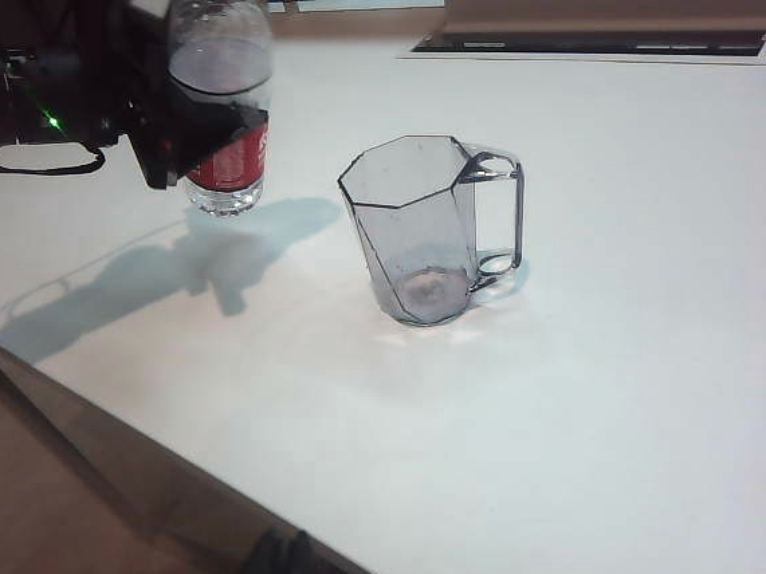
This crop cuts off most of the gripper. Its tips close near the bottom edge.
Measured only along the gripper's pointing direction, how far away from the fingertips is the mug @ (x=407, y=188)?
12.8 in
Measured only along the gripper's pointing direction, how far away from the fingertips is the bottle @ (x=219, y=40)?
13.6 in
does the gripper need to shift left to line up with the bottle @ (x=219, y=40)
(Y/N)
Y
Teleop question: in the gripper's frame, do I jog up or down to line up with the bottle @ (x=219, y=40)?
Up
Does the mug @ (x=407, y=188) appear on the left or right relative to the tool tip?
Right
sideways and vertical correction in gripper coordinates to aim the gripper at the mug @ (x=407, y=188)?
Right 1.7 in, down 2.1 in
